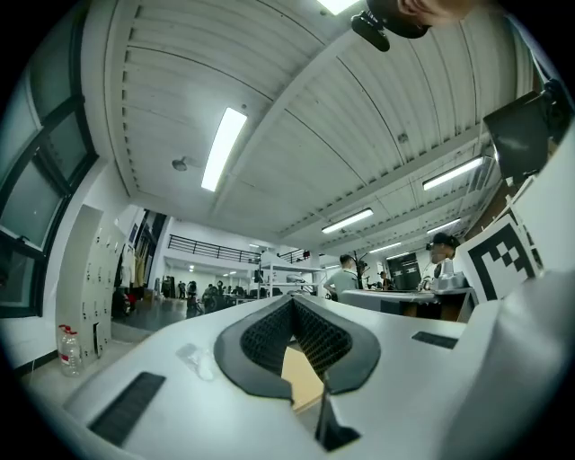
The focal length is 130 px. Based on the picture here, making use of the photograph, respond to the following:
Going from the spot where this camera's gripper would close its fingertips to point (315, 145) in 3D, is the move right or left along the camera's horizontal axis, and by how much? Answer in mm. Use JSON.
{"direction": "right", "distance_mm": 288}

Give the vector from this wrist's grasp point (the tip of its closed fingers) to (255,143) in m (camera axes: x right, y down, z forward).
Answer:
(-0.352, -0.940, 1.087)

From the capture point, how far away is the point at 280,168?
172.8cm

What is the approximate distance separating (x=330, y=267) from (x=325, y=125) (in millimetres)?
3843

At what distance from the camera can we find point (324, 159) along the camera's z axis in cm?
158.6

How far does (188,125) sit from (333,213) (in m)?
2.52

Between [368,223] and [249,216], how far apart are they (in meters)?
2.91

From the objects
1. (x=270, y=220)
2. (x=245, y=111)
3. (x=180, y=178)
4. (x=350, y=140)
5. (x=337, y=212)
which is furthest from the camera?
(x=270, y=220)

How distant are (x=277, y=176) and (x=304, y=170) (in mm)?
392

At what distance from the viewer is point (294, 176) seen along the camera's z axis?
6.114 feet

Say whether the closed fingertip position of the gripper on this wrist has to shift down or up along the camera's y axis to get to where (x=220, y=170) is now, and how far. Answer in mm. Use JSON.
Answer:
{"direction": "up", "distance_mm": 716}

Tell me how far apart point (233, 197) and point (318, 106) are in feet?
6.07

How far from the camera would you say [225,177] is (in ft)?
5.84

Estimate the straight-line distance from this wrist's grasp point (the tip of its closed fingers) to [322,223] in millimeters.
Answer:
3045

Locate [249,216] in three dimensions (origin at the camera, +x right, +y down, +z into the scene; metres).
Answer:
(-0.877, -0.328, 2.848)

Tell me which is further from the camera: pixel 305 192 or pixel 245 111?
pixel 305 192

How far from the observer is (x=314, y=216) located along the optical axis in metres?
2.79

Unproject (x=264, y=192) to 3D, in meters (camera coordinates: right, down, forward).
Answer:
(-0.420, -0.650, 2.169)

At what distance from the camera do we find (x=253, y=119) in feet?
3.63

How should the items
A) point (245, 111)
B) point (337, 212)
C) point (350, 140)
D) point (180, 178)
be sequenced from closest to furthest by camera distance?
1. point (245, 111)
2. point (350, 140)
3. point (180, 178)
4. point (337, 212)

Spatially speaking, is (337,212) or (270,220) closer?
(337,212)

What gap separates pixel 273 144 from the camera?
4.585 feet

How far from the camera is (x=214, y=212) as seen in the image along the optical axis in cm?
233.0

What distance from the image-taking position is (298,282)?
10.188ft

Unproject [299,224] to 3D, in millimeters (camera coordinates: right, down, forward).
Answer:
(214, -184, 3090)

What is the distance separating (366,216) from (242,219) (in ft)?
8.25

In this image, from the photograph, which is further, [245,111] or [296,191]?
[296,191]
